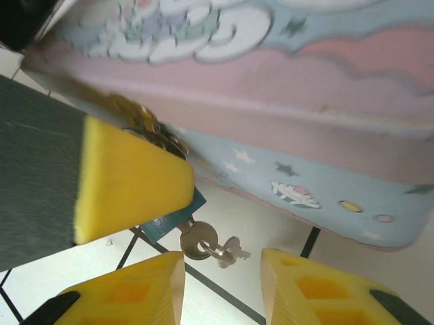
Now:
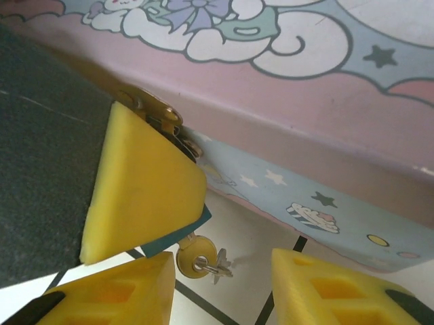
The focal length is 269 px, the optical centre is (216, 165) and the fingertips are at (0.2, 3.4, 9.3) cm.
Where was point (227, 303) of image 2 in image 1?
[241, 288]
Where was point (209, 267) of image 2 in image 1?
[213, 251]
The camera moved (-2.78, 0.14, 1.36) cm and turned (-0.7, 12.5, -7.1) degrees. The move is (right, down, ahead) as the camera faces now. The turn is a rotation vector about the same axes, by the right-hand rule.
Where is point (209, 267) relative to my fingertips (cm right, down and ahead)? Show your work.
In image 1: (213, 251)
Lens distortion: small
Corrected for the turn = (213, 251) rotated by (0.7, -12.5, 7.1) degrees = (143, 245)
Parallax in x = 143 − 209 = -66 px
Pixels from centre = 143 − 216 = -73 px
Depth = (focal length × move right − pixels from centre × move ahead) ÷ parallax = (269 × (-2.78) − (-73) × 1.36) ÷ (-66) = (-747.82 − (-99.28)) ÷ (-66) = -648.54 ÷ (-66) = 9.8 cm
Right of the camera = (x − centre x) × depth ÷ focal length = (209 − 216) × 9.8 ÷ 269 = -0.3 cm
Down from the camera = (y − centre y) × depth ÷ focal length = (267 − 165) × 9.8 ÷ 269 = 3.7 cm
Offset = (right, down, depth) − fingertips = (-0.3, 3.7, 9.8) − (0.2, 3.4, 9.3) = (-0.5, 0.3, 0.5) cm
Would closing now pinch that exact spot? yes
